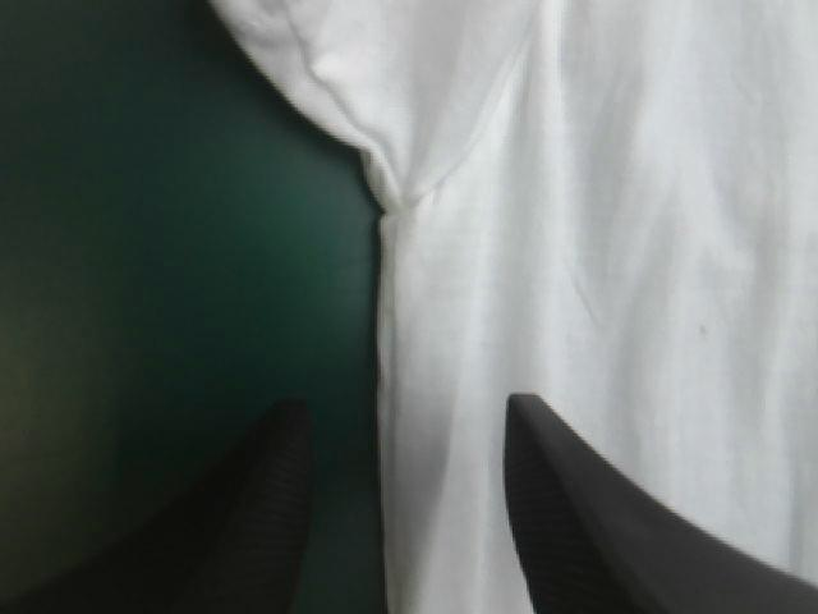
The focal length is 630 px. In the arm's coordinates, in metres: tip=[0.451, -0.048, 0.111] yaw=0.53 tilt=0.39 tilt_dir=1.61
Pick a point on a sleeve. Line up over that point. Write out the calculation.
Sleeve: pixel (384, 77)
Going straight down, the gripper lands at: (388, 409)
Gap right in the image ~ 0.002 m
Gap up in the image ~ 0.077 m
Image right, in the arm's axes = (cos(yaw), sin(yaw)) = (cos(0.53), sin(0.53)) = (0.863, 0.506)
Image up, in the arm's axes = (-sin(yaw), cos(yaw)) = (-0.506, 0.863)
Move = gap right * image right + gap up * image up = 0.002 * (0.863, 0.506) + 0.077 * (-0.506, 0.863) = (-0.037, 0.067) m
New position = tip + move = (0.451, -0.048) + (-0.037, 0.067) = (0.414, 0.019) m
Length of the move = sqrt((-0.037)**2 + 0.067**2) = 0.077 m
Lined up before the move (within 0.02 m)? 0.077 >= 0.02, so no
